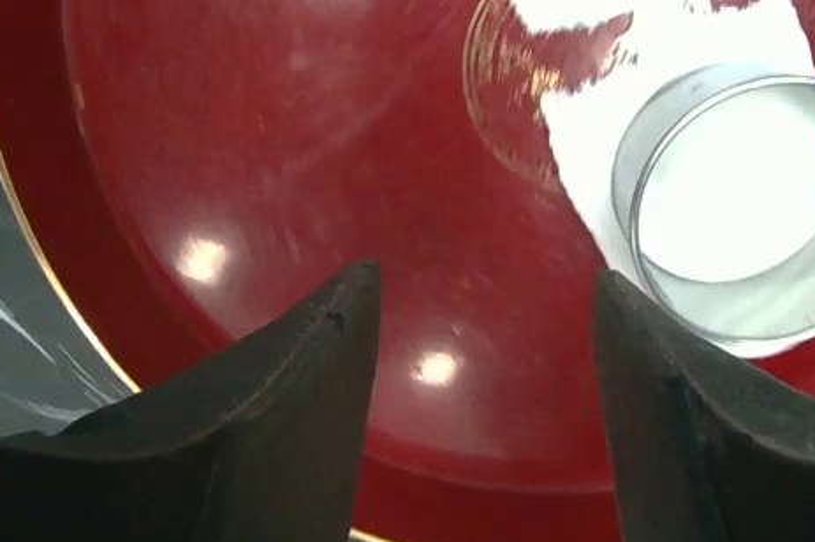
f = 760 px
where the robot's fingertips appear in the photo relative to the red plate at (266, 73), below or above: Below.
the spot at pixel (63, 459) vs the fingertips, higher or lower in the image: Lower.
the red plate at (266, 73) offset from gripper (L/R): 2 inches to the left.
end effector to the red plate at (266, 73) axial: 3 inches.
